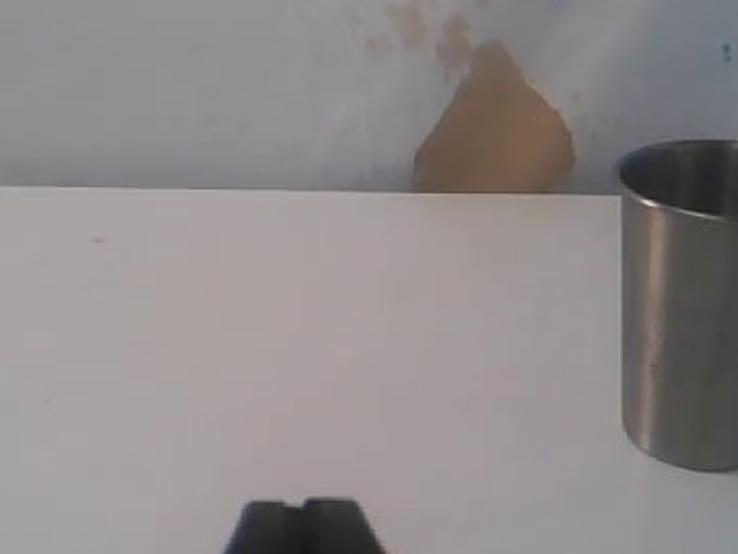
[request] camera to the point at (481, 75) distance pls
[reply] 699mm
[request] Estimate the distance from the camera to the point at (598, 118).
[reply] 710mm
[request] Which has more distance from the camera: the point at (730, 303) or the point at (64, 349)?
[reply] the point at (64, 349)
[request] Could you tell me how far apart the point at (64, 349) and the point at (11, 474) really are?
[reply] 110mm
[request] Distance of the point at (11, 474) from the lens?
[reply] 433mm
